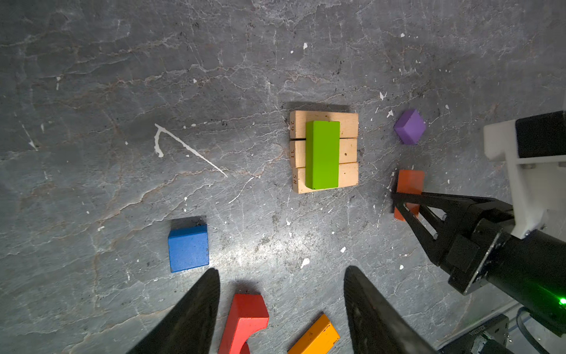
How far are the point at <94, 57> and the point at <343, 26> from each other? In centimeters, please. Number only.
22.4
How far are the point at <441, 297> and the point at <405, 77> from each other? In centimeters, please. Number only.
33.4
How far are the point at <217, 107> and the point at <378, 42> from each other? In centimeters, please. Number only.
19.8
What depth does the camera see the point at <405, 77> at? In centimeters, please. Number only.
25.2
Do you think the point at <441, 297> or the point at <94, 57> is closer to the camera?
point at <94, 57>
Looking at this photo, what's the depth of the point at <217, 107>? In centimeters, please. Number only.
17.6
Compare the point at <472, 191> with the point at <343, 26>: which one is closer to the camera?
point at <343, 26>
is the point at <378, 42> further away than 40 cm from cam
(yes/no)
No.
